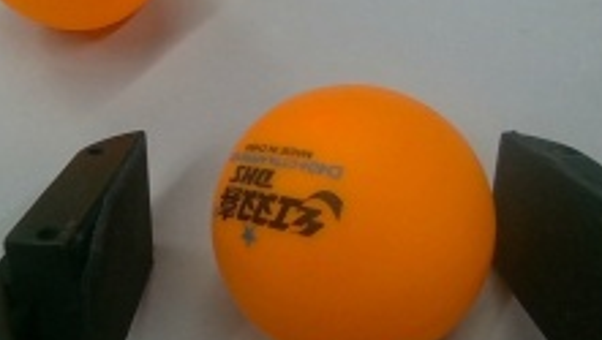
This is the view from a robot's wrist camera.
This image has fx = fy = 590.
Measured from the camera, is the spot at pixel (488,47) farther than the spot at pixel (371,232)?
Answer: Yes
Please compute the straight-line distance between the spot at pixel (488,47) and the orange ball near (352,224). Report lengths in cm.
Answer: Around 8 centimeters
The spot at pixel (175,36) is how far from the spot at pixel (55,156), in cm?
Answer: Around 4 centimeters
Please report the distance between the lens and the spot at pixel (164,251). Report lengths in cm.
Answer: Around 11 centimeters
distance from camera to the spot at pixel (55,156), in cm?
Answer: Around 11 centimeters
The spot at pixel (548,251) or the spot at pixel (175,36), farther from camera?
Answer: The spot at pixel (175,36)
